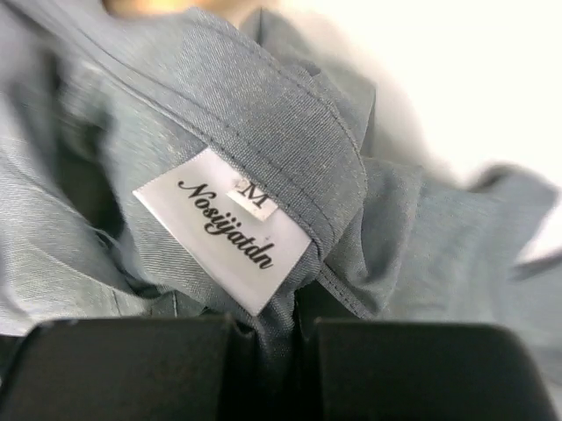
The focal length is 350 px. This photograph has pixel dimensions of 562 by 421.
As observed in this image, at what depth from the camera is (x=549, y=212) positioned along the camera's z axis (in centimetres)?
23.4

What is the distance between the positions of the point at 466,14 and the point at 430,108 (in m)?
0.069

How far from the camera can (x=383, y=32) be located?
26.2cm

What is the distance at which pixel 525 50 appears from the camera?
23.6 centimetres

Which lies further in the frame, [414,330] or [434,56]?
[434,56]

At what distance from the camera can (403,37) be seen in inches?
10.17

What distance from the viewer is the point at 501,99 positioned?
0.795ft

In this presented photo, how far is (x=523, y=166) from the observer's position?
241 millimetres

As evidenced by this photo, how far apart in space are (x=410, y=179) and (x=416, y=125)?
7.1 cm

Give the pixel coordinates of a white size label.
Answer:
[224, 230]

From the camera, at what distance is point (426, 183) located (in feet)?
0.806

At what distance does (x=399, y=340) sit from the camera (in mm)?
33

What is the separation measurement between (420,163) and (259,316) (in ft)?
0.727

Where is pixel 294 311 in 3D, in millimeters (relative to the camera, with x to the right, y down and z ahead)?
(2, 23, 82)

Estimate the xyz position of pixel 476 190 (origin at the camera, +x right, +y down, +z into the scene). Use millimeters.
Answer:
(141, -17, 251)

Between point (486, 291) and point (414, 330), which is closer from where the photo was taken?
point (414, 330)

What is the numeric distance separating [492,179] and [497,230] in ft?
0.122
